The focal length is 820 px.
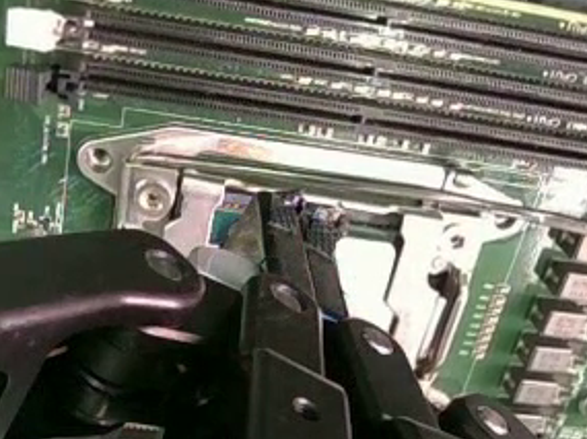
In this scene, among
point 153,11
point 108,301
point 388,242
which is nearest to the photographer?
point 108,301

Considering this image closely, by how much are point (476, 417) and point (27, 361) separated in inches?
2.55

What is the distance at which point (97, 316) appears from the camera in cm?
10.2

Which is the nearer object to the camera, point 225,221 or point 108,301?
point 108,301

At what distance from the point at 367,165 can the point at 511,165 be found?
3.3 cm

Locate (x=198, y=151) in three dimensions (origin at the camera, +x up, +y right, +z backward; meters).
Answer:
(0.014, -0.021, -0.176)

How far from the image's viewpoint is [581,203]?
0.20 m

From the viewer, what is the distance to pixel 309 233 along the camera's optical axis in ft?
0.57

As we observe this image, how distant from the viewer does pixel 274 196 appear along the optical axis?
0.18 m

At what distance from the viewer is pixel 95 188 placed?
7.04 inches

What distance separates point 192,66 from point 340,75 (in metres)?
0.03

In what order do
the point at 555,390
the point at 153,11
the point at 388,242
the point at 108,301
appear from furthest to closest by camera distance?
the point at 555,390 → the point at 388,242 → the point at 153,11 → the point at 108,301

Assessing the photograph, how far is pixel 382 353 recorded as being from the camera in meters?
0.13

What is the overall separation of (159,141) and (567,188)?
0.09 meters

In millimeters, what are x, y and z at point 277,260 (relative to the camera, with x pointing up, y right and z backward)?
(-8, -3, -150)

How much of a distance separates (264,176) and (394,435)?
0.297ft

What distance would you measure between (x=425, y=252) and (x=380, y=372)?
0.07 metres

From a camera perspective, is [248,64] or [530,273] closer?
[248,64]

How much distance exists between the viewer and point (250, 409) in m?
0.09

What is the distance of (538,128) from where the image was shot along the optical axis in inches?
7.33

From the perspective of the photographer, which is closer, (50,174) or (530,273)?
(50,174)

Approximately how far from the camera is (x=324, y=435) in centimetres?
9.2

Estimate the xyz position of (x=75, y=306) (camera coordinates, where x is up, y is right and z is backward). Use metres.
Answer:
(-0.011, -0.027, -0.098)
